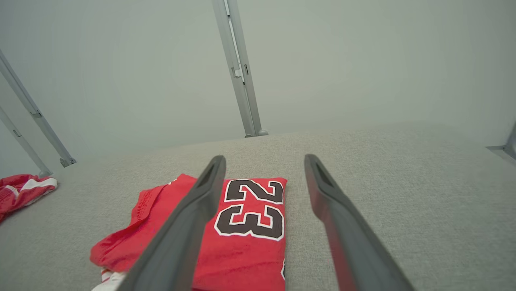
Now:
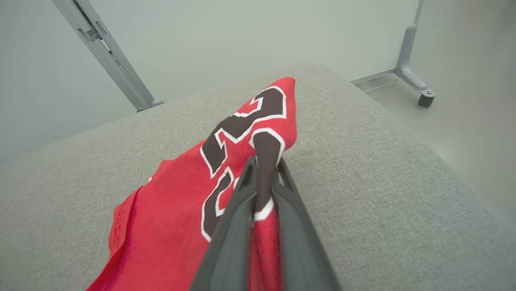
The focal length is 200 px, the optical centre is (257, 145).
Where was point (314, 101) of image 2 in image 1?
[463, 156]
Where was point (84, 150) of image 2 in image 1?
[242, 153]
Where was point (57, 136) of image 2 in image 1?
[178, 142]
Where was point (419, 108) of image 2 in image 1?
out of view
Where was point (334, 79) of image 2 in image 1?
[476, 141]
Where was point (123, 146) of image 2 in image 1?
[278, 157]
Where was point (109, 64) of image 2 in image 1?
[241, 96]
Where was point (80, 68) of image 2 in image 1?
[220, 95]
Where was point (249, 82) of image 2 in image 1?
[383, 129]
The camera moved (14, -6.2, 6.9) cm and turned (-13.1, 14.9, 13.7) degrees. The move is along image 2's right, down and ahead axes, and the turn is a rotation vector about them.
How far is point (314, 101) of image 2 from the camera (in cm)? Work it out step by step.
Match in image 1: (463, 156)
Lens distortion: too large to triangulate
Depth ≈ 28.9 cm
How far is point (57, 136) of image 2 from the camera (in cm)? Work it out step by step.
Match in image 1: (178, 142)
Lens distortion: too large to triangulate
Depth ≈ 69.9 cm
